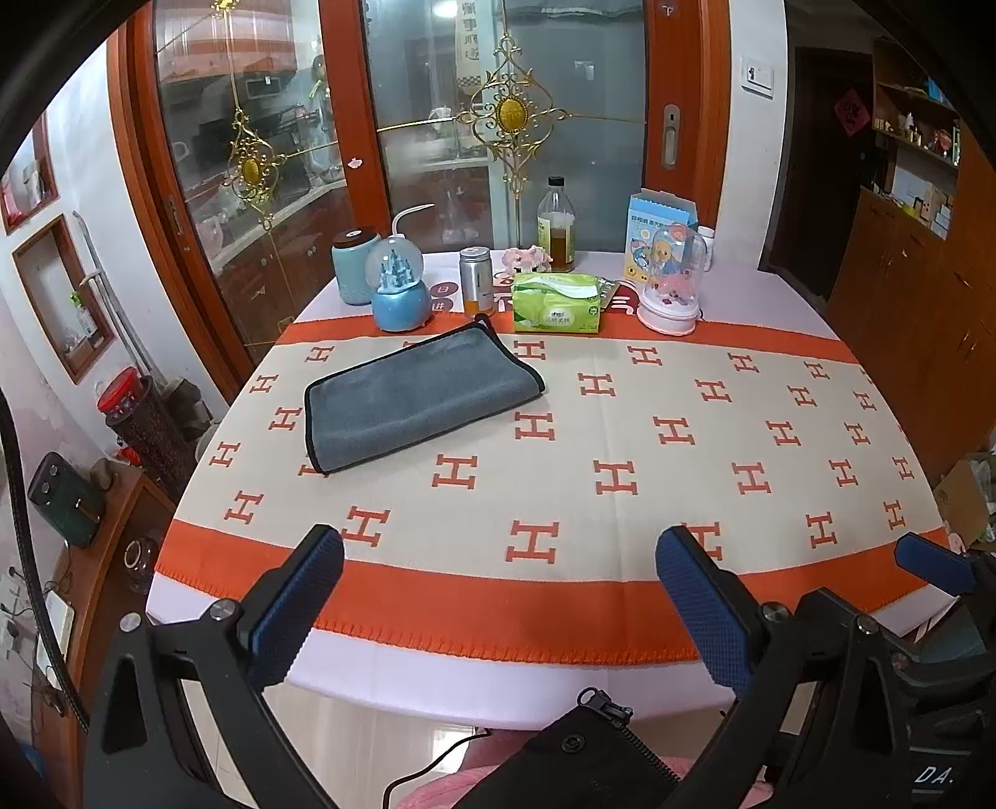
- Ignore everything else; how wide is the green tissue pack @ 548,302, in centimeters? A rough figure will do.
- I'd say 13 cm.
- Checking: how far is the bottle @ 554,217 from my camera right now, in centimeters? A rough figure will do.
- I'd estimate 66 cm.
